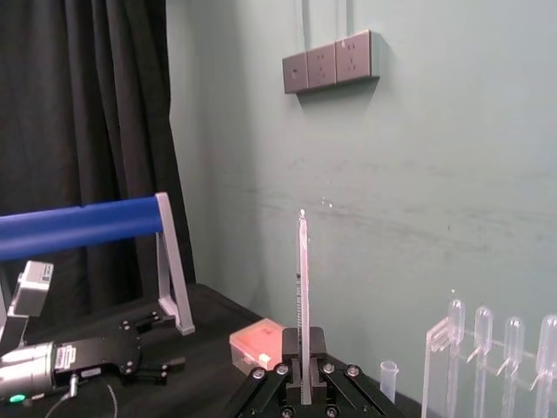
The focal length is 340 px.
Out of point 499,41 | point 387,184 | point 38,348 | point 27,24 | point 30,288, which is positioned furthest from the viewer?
point 27,24

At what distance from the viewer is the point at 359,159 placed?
792 millimetres

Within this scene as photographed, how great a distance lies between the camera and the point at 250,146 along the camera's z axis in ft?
3.600

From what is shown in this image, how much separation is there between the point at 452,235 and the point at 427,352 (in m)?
0.399

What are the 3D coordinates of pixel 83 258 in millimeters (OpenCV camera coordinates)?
(-632, 139, 1086)

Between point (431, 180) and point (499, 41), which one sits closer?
point (499, 41)

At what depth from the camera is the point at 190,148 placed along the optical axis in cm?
140.1

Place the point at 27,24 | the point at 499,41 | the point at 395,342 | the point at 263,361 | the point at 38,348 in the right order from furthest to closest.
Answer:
1. the point at 27,24
2. the point at 395,342
3. the point at 499,41
4. the point at 263,361
5. the point at 38,348

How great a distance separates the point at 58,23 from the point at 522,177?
126.7 centimetres

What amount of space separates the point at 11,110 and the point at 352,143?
3.395ft

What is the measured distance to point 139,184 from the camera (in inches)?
37.52

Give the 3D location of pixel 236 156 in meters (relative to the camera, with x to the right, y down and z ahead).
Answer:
(-0.155, -0.197, 1.163)

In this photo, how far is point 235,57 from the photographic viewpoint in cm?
106.5

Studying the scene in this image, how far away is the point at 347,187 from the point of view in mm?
834

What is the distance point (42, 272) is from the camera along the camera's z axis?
348mm

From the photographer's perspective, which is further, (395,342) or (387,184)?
(395,342)

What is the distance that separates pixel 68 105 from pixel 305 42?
754mm

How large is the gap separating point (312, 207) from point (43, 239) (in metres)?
0.611

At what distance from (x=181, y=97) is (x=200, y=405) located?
119.1 centimetres

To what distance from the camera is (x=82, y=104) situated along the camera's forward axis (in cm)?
101.2

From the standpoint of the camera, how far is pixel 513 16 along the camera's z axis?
53.0cm

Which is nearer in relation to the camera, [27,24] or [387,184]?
[387,184]

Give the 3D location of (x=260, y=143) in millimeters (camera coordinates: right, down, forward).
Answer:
(-65, -218, 1051)
